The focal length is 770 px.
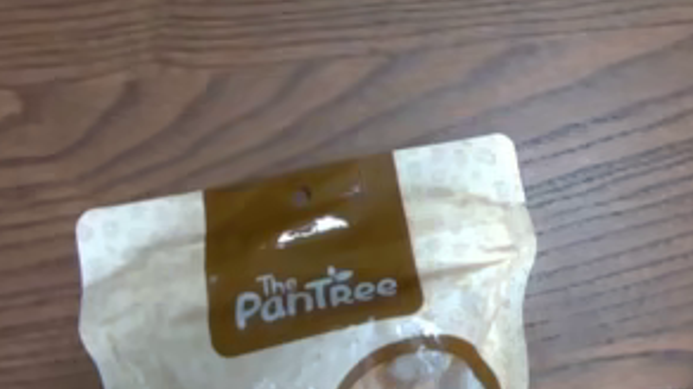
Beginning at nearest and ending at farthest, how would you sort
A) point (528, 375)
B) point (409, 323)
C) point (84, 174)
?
1. point (409, 323)
2. point (528, 375)
3. point (84, 174)

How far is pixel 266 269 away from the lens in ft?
0.89

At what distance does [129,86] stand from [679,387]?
0.23m

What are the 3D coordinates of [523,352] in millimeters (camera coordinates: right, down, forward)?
(64, 58, 274)

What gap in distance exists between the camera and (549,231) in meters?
0.29

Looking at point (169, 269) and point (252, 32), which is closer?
point (169, 269)

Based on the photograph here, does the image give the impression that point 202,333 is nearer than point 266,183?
Yes

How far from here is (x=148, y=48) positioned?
0.30 metres

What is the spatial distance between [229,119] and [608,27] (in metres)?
0.15

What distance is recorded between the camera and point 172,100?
0.30 meters

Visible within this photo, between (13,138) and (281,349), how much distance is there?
12.5 centimetres

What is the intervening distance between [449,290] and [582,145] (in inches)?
3.18

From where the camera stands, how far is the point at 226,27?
0.30 metres

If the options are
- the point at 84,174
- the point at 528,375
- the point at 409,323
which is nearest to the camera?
the point at 409,323

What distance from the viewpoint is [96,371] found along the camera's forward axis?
0.29m

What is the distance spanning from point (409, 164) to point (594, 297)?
86mm

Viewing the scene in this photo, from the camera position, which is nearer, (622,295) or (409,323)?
(409,323)

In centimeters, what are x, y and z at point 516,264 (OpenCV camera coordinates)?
(6.1, 2.5, 27.1)

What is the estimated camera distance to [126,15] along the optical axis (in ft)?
1.01

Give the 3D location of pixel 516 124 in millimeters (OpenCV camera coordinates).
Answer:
(65, -27, 292)

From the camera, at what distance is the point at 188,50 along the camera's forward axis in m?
0.30

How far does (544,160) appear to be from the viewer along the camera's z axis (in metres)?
0.29
